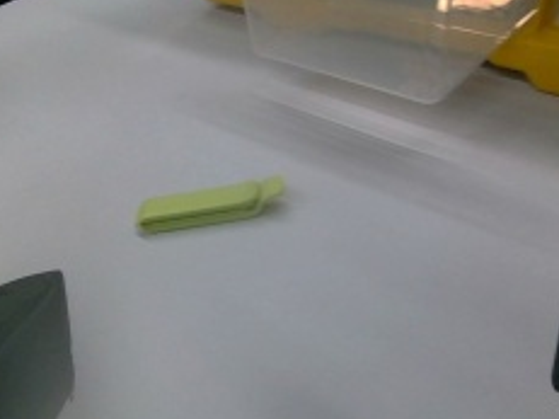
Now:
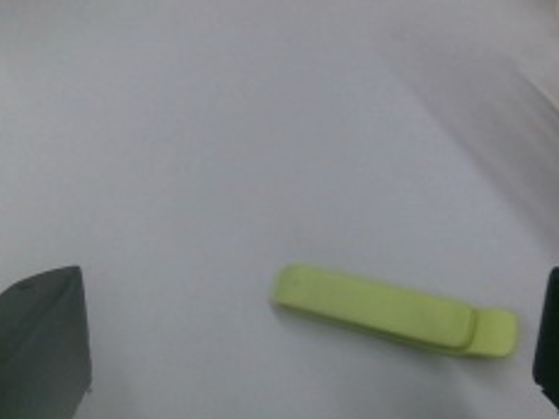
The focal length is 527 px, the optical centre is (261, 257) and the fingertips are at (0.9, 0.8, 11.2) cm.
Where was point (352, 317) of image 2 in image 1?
[189, 209]
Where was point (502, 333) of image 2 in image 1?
[275, 186]
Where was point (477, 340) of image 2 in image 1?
[263, 194]
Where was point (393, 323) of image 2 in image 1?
[211, 204]
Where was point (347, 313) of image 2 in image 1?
[185, 208]
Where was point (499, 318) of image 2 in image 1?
[272, 182]
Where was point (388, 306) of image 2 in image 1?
[208, 198]
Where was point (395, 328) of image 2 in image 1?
[214, 206]
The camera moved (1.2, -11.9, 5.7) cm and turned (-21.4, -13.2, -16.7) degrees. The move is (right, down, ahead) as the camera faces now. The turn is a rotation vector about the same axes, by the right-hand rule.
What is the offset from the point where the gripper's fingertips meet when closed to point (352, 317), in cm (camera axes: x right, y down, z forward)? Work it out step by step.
In image 1: (189, 209)
Lens distortion: small
Without the rotation = (189, 209) rotated by (21.4, 13.2, 16.7) degrees = (360, -8)
Disparity in y = -8 - 317 = -325 px
Pixels from centre = -8 - 257 = -265 px
Depth = (focal length * move down - pixels from centre * move ahead) / disparity = (527 * (-11.9) - (-265) * 5.7) / (-325) = (-6271.3 - (-1510.5)) / (-325) = -4760.8 / (-325) = 14.6 cm
Right of the camera = (x - centre x) * depth / focal length = (352 - 261) * 14.6 / 527 = 2.5 cm
Down from the camera = (y - centre y) * depth / focal length = (317 - 257) * 14.6 / 527 = 1.7 cm
Offset = (right, down, depth) - fingertips = (2.5, 1.7, 14.6) - (0.9, 0.8, 11.2) = (1.6, 0.9, 3.4) cm
Would closing now pinch that exact spot? no
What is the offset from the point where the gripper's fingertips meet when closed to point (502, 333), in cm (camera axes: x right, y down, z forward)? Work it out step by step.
In image 1: (275, 186)
Lens distortion: small
Without the rotation = (275, 186) rotated by (21.4, 13.2, 16.7) degrees = (466, -13)
Disparity in y = -13 - 333 = -346 px
Pixels from centre = -13 - 257 = -270 px
Depth = (focal length * move down - pixels from centre * move ahead) / disparity = (527 * (-11.9) - (-270) * 5.7) / (-346) = (-6271.3 - (-1539)) / (-346) = -4732.3 / (-346) = 13.7 cm
Right of the camera = (x - centre x) * depth / focal length = (502 - 261) * 13.7 / 527 = 6.3 cm
Down from the camera = (y - centre y) * depth / focal length = (333 - 257) * 13.7 / 527 = 2.0 cm
Offset = (right, down, depth) - fingertips = (6.3, 2.0, 13.7) - (0.9, 0.8, 11.2) = (5.4, 1.2, 2.5) cm
Would closing now pinch that exact spot? no
